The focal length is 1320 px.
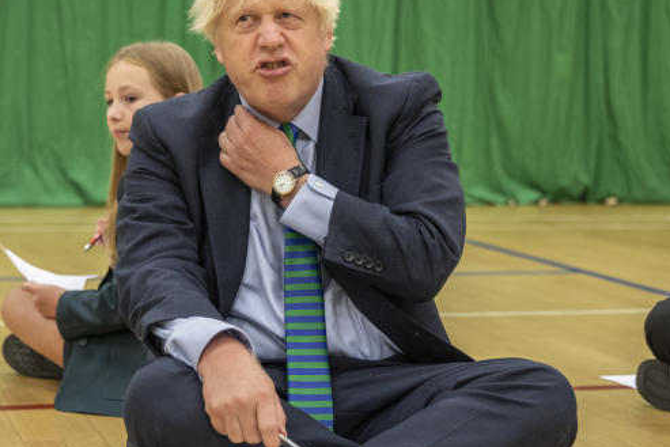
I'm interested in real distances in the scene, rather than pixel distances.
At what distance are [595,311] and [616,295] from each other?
0.38 meters

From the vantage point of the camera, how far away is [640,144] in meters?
8.28

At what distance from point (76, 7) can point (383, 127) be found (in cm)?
548

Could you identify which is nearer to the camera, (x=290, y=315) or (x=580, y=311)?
(x=290, y=315)

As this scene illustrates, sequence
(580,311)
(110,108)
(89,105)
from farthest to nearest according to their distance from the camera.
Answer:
(89,105) > (580,311) > (110,108)

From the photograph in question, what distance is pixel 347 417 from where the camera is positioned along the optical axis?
6.71 ft

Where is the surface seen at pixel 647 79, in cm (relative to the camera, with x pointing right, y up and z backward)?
(196, 90, -830)

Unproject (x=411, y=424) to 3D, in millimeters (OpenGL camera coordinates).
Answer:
(111, -293, -1916)

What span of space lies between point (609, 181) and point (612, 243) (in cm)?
209

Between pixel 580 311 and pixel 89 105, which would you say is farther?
pixel 89 105

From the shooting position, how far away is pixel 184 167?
203 cm

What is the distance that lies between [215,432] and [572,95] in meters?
6.61

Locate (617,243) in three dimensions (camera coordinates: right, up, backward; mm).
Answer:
(1339, -97, -6255)

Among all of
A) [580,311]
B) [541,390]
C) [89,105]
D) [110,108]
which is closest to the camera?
[541,390]

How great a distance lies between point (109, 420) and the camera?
9.22 ft

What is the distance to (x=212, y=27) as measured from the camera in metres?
2.04

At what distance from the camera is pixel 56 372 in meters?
3.19

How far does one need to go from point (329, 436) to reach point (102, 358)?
1071 millimetres

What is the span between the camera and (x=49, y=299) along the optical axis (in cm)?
302

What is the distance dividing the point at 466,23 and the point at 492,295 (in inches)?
142

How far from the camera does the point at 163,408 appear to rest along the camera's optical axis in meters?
1.86

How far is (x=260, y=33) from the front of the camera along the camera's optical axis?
6.44ft

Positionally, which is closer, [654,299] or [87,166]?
[654,299]
